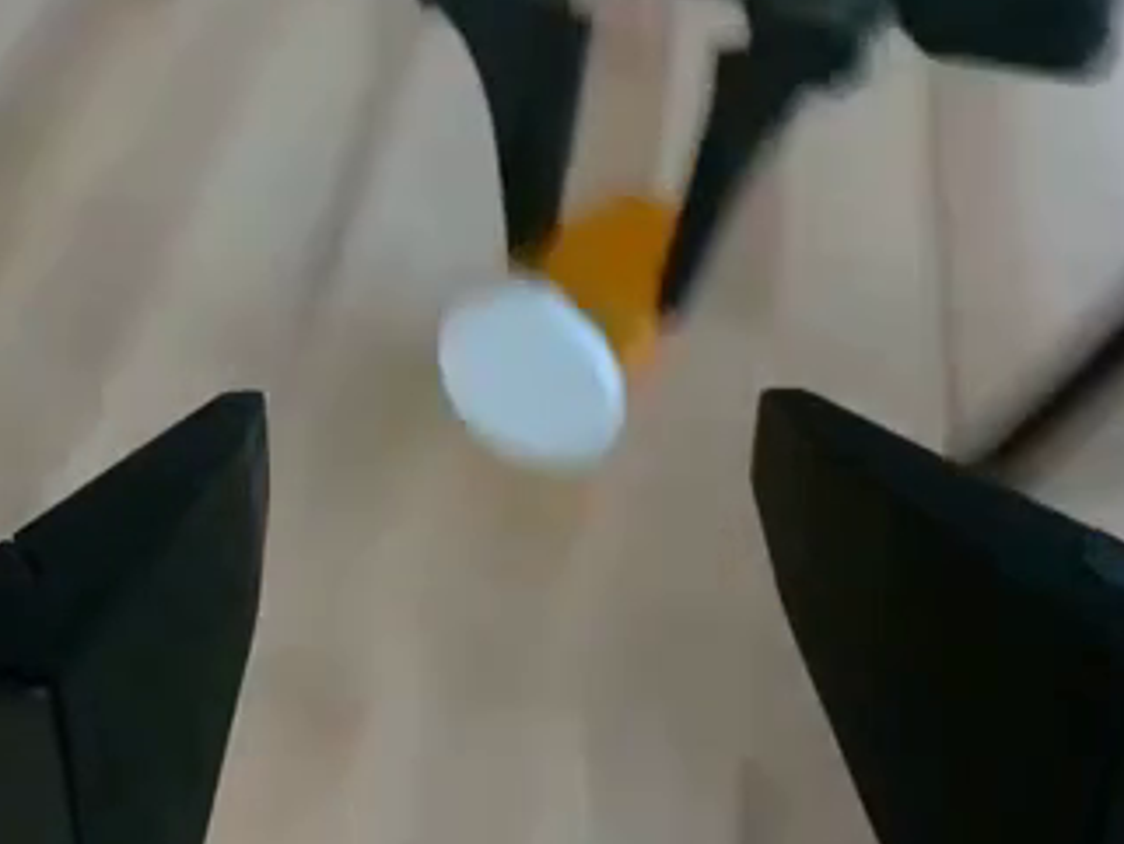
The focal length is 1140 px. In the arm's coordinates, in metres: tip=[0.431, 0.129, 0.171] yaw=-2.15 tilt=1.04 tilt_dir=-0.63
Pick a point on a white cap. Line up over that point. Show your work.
White cap: pixel (526, 358)
Where the gripper would land: (400, 841)
Error right in the picture ≈ 0.023 m
Error up in the picture ≈ 0.093 m
Picture right, in the arm's axes = (cos(yaw), sin(yaw)) = (cos(-2.15), sin(-2.15)) = (-0.547, -0.837)
Picture up, in the arm's axes = (-sin(yaw), cos(yaw)) = (0.837, -0.547)
Move = error right × picture right + error up × picture up = 0.023 × (-0.547, -0.837) + 0.093 × (0.837, -0.547) = (0.065, -0.070) m
Goal = tip + move = (0.431, 0.129) + (0.065, -0.070) = (0.496, 0.059) m
Length of the move = √(0.065² + (-0.070)²) = 0.096 m
Lined up to begin with (within 0.02 m)? 0.096 ≥ 0.02, so no
